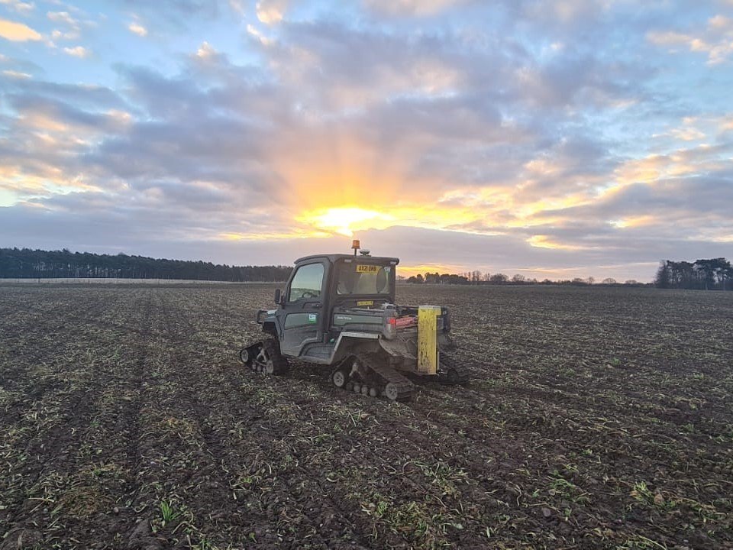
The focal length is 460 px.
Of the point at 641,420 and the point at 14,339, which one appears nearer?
the point at 641,420

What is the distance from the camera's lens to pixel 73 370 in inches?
443

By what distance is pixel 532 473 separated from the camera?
5.54 metres

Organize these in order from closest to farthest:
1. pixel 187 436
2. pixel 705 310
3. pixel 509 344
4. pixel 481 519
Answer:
pixel 481 519
pixel 187 436
pixel 509 344
pixel 705 310

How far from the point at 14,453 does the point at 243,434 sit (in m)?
2.94

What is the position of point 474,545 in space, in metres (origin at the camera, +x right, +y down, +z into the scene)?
(0.94, 2.37, 4.03)

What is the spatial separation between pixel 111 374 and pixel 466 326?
15.9 metres

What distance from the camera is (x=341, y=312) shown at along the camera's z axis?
31.1ft

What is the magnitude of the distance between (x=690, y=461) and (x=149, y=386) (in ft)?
31.8

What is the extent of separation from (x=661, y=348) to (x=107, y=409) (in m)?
16.9

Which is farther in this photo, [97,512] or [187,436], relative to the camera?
[187,436]

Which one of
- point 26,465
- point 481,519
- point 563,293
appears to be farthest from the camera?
point 563,293

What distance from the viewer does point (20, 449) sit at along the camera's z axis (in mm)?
6143

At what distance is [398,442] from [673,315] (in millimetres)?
30903

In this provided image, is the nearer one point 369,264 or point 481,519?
point 481,519

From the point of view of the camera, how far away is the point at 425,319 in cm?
926

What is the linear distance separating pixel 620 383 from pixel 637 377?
103cm

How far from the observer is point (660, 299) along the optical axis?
52616 mm

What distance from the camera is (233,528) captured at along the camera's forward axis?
4.25 m

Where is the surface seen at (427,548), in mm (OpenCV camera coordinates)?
(528, 2368, 3964)

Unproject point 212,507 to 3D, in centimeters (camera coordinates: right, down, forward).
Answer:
(-158, 239, 466)

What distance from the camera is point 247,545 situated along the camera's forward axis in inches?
157

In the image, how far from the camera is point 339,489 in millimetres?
5063
